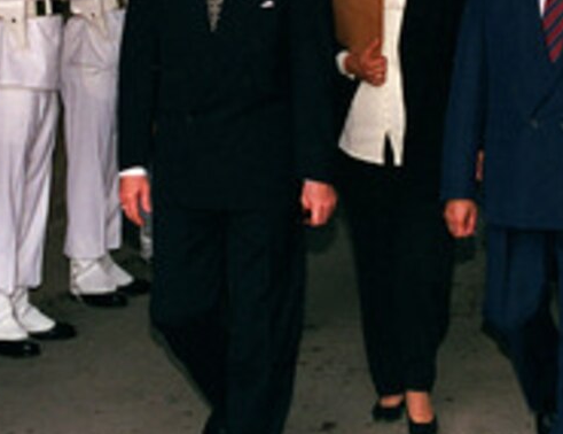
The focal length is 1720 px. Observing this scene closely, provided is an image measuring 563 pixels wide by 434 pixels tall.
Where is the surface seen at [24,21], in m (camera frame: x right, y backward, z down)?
(-1.08, -7.33, -0.83)

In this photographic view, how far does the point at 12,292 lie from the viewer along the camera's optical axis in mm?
7387

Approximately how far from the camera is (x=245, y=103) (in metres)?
5.26

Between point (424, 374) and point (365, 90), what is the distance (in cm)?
102

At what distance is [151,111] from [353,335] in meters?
2.45

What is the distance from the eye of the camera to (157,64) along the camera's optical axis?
5.39 meters

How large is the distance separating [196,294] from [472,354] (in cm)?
213

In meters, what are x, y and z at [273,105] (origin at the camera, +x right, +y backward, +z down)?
(-0.03, -5.31, -0.34)

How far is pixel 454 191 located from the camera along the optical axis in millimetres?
5327

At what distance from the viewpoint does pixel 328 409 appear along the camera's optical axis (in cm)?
643

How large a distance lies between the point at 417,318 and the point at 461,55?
116 cm

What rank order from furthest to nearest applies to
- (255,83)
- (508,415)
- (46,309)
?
(46,309) > (508,415) > (255,83)

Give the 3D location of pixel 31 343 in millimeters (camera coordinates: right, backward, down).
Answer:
(-1037, -7310, 524)

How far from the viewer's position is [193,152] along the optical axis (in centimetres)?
529

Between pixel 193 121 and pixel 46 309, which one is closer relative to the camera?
pixel 193 121

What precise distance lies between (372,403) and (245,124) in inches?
64.3

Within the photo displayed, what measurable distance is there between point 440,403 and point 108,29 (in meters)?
2.81

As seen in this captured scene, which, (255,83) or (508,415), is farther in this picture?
(508,415)

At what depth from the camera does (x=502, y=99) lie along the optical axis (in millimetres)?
5210

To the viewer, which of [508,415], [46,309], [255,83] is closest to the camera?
[255,83]

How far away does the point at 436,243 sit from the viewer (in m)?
6.07

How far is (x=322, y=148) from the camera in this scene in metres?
5.29
